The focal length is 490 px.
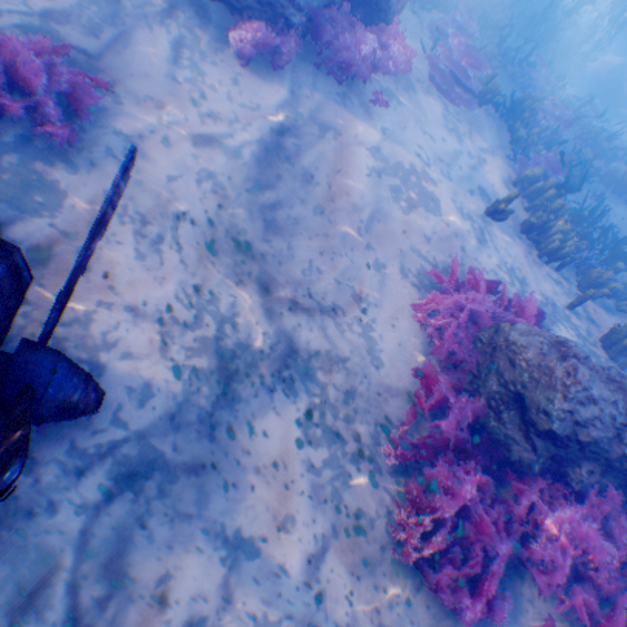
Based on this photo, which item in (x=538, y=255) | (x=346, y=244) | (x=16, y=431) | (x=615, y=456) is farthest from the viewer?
(x=538, y=255)

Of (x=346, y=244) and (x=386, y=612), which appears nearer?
(x=386, y=612)

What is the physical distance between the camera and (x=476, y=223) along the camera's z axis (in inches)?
328

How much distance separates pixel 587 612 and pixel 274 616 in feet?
10.8

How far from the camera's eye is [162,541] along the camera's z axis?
13.2ft

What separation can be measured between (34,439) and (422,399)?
368 cm

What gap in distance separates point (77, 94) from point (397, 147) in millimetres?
4694

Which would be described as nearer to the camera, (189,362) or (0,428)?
(0,428)

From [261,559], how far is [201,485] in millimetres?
797

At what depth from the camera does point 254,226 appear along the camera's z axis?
622 centimetres

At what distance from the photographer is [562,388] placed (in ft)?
16.3

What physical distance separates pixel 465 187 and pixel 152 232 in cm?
575

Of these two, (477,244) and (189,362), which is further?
(477,244)

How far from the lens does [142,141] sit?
6.09 meters

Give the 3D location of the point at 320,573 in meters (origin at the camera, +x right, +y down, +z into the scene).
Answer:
(0.08, 2.26, 4.38)

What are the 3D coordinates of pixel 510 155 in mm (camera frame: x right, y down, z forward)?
(4568, -3665, 10895)

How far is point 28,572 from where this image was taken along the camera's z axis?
139 inches

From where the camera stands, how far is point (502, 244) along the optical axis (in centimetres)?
851

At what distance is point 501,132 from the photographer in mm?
11270

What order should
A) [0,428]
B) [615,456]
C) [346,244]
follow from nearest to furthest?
[0,428], [615,456], [346,244]

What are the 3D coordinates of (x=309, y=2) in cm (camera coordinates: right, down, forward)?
(-3, -472, 741)

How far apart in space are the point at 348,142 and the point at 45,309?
4.89 meters

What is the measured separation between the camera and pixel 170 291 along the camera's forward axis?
17.1 feet
